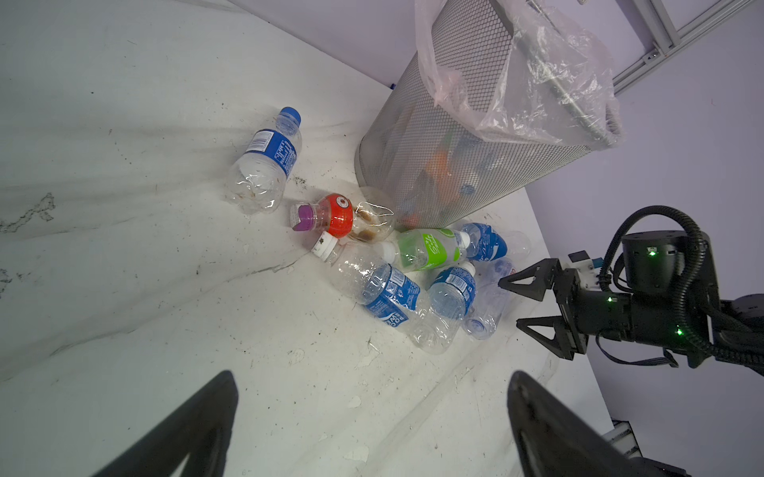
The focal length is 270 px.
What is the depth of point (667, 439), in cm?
56.0
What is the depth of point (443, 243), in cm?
41.6
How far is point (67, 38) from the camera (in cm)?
29.7
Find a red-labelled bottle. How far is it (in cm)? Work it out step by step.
Position in the image: (327, 216)
Endpoints: (291, 208), (353, 218)
Size in the image = √((353 − 291)² + (218 − 208)²) = 63 px
True size ≈ 7.6 cm
Distance = focal length × true size ÷ size in the image = 270 × 7.6 ÷ 63 = 32.6 cm
